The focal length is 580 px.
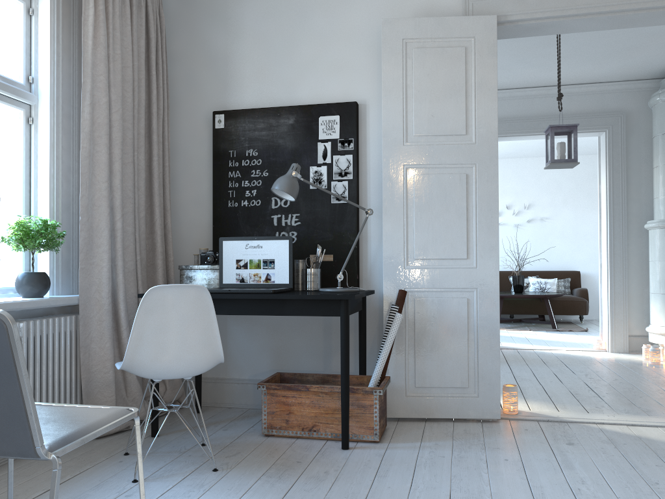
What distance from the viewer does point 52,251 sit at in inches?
120

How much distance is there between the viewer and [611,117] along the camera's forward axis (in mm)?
6015

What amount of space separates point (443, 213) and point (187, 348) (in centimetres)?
166

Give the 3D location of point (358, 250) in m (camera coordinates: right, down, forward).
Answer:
(0.16, -0.06, 3.52)

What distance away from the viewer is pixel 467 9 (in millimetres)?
3398

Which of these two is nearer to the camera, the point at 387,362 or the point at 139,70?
the point at 387,362

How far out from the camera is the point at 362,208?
3.35 meters

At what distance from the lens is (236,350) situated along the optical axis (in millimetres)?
3727

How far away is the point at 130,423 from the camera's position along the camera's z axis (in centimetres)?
317

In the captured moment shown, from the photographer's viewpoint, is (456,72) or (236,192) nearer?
(456,72)

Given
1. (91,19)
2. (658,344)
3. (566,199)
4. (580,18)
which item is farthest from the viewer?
(566,199)

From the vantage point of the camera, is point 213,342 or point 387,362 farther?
point 387,362

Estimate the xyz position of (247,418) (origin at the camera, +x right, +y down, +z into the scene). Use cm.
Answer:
(-50, 94, 343)

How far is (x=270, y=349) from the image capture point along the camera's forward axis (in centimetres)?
368

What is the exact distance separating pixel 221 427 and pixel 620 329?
454cm

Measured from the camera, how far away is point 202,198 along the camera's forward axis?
3.79 m

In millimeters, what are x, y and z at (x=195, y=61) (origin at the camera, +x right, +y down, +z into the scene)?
(-906, -1316, 3816)

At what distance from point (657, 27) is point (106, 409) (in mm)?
4963

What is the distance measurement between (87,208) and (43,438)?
1.73 metres

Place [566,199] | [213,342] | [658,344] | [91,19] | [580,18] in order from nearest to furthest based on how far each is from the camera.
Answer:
[213,342] → [91,19] → [580,18] → [658,344] → [566,199]

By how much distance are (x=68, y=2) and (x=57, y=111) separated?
0.62 meters

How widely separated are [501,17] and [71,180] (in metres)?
2.61

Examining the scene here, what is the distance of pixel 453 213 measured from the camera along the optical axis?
3.33 m
